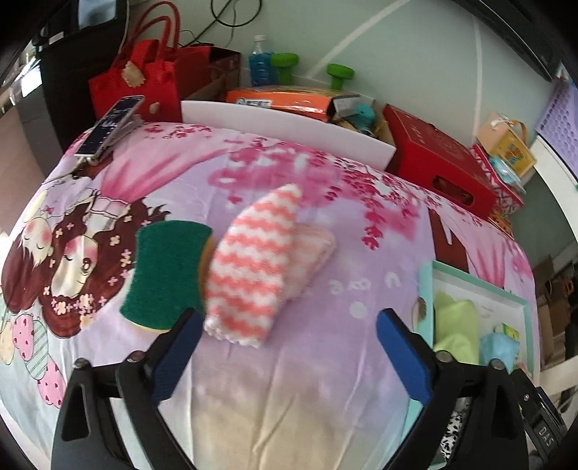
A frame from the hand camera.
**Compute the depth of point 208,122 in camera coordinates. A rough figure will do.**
350 mm.

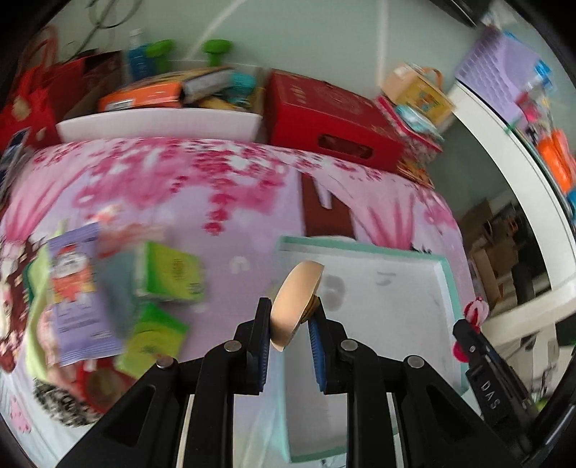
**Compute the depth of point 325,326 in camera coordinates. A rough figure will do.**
91 mm.

